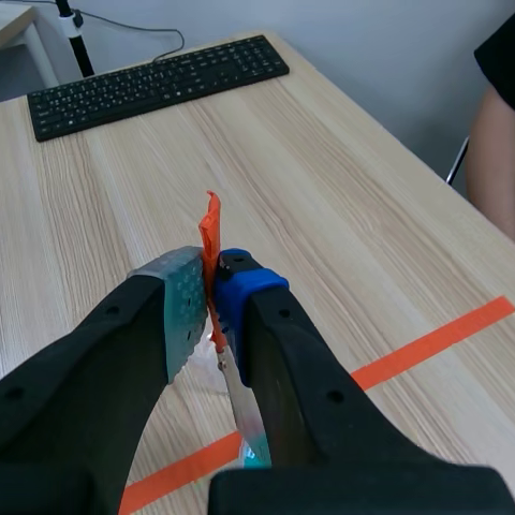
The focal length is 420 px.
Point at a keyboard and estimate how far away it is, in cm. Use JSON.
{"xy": [155, 81], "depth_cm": 69.9}
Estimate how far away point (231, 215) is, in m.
0.53
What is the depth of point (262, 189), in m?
0.56
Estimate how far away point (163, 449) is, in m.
0.37
